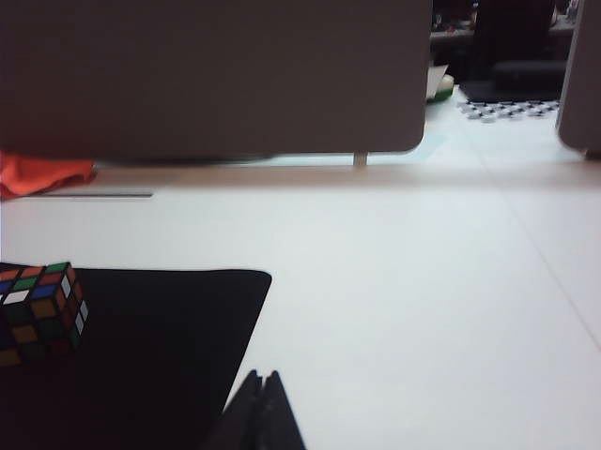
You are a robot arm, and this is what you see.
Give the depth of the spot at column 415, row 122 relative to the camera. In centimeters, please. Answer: About 67.4 cm.
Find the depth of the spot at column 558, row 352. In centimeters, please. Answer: About 32.5 cm.
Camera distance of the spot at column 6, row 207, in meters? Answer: About 0.665 m.
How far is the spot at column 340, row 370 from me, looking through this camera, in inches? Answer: About 12.7 in.
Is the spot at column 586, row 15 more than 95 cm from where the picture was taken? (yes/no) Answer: No.
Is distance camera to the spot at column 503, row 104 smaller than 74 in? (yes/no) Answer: Yes.
